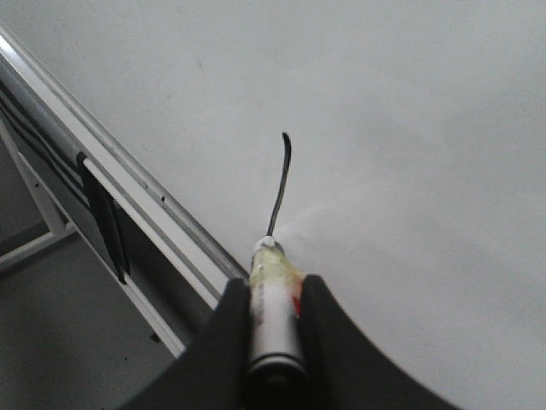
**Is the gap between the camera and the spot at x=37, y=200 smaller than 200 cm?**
Yes.

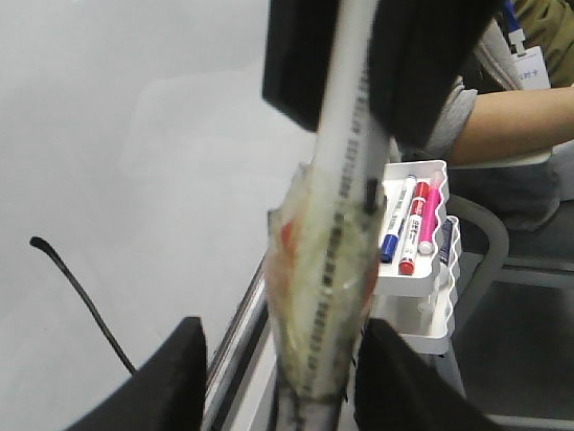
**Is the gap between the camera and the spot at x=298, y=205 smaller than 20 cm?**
Yes.

